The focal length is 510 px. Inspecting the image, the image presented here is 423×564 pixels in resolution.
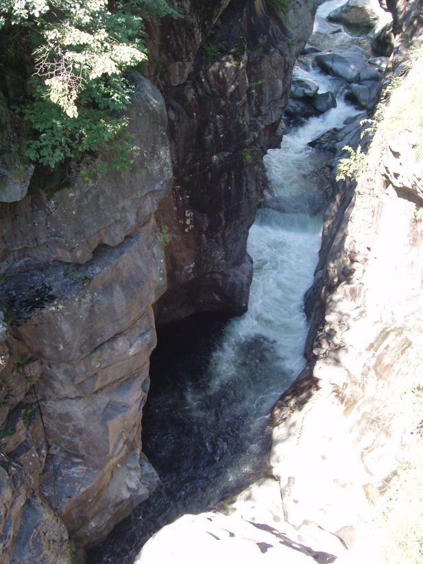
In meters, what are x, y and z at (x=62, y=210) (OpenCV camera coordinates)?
(-2.58, -1.23, 8.74)

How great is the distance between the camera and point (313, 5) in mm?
18769

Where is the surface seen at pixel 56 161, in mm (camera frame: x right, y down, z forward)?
(-2557, -1984, 8324)

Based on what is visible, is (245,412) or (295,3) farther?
(295,3)

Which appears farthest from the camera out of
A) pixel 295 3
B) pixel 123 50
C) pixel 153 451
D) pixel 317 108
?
pixel 317 108

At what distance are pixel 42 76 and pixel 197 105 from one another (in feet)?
20.4

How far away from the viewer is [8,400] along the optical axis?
29.8 ft

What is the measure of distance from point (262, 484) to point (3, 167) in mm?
9095

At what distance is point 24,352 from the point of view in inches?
364

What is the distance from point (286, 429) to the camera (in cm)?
1305

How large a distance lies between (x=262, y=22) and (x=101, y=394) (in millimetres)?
11750

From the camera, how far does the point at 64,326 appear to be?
9152mm

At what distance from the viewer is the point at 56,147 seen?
837 cm

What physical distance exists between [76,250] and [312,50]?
2245 centimetres

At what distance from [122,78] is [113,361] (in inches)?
211

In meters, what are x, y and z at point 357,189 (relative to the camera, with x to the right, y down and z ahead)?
(4.17, -2.65, 14.66)

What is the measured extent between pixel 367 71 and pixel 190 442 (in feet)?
65.5

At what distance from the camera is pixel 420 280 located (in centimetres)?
1140

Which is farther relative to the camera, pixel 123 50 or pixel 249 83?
pixel 249 83

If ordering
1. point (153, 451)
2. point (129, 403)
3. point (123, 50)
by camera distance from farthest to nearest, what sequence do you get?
1. point (153, 451)
2. point (129, 403)
3. point (123, 50)

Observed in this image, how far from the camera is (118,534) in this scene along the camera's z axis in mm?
11894

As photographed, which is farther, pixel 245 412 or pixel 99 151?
pixel 245 412

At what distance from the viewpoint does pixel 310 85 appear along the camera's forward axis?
23.6 metres
